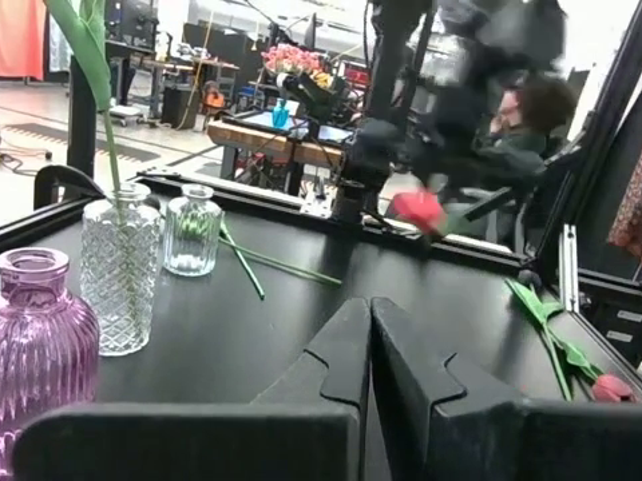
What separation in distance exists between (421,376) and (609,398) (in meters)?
0.453

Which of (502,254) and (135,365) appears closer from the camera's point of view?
(135,365)

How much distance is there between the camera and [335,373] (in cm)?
6.6

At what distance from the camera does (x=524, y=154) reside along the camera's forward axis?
41.5cm

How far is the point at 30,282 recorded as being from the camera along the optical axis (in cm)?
21.2

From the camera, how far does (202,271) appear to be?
0.507 metres

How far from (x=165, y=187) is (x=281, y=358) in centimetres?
48.7

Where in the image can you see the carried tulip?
[417, 209]

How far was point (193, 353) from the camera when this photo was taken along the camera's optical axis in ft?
1.242

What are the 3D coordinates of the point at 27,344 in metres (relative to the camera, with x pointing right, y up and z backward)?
(-0.142, -0.050, -0.212)

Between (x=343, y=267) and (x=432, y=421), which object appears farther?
(x=343, y=267)

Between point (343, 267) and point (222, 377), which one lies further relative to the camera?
point (343, 267)

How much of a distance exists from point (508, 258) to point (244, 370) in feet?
1.947

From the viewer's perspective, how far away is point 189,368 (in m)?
0.360

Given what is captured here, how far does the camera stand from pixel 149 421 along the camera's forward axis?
0.035 metres

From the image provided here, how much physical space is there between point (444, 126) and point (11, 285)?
359 millimetres

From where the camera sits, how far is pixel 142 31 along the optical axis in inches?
193.04

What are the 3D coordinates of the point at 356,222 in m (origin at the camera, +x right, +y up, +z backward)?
(0.062, 0.031, -0.759)
